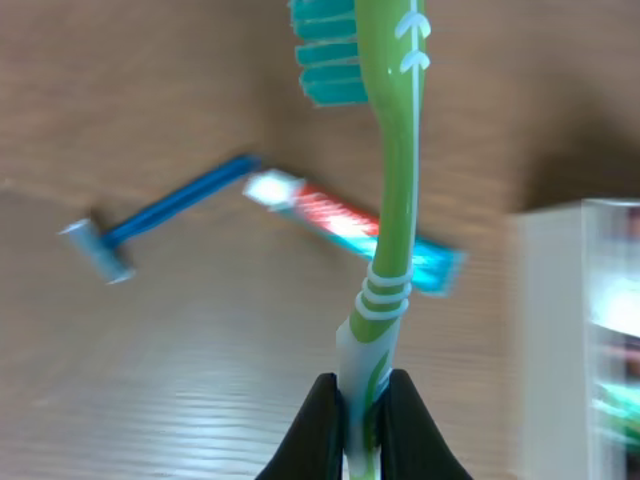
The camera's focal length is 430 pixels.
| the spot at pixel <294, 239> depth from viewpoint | 294 millimeters |
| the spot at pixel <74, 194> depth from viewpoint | 279 millimeters |
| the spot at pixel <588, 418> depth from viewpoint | 234 millimeters |
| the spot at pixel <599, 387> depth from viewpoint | 227 millimeters |
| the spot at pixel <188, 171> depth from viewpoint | 288 millimeters |
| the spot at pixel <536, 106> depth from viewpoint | 318 millimeters |
